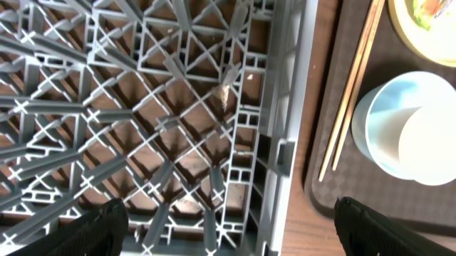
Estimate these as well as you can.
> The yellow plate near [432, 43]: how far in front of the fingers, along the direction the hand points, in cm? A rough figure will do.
Approximately 24 cm
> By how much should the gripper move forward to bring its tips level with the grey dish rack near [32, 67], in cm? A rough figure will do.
Approximately 18 cm
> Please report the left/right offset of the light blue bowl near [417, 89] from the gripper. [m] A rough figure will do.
0.23 m to the right
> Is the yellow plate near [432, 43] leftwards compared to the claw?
Nope
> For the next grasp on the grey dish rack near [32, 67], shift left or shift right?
Left
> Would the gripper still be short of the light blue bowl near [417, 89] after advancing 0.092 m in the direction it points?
Yep
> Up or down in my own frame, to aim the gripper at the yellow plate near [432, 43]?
Up
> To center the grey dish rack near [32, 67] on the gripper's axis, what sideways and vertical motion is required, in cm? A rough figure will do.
22 cm to the left, 2 cm up
